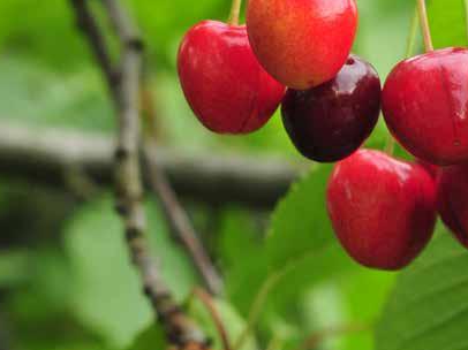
The scene depth at the dark purple cherry at (x=334, y=112) is 12.5 inches.
The longest side of the dark purple cherry at (x=334, y=112) is approximately 0.8 inches.
